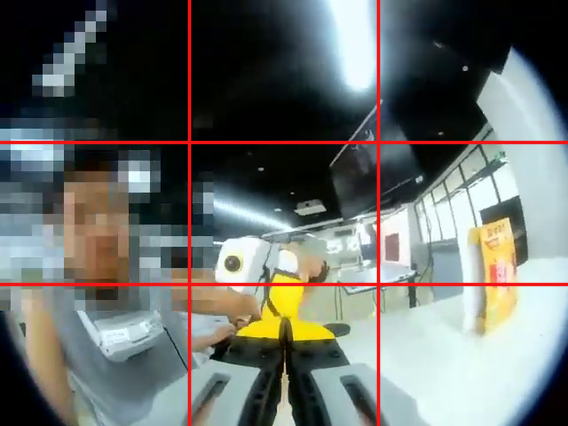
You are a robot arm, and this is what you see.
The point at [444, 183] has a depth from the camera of 3326 mm.
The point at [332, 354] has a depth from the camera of 69 mm.
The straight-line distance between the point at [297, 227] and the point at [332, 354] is 5121 mm.
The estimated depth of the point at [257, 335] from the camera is 88 mm.
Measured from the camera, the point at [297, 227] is 5179 mm away.
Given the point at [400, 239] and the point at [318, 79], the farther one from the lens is the point at [318, 79].
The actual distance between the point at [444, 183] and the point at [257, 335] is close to 5262 mm.
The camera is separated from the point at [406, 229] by 597 mm.
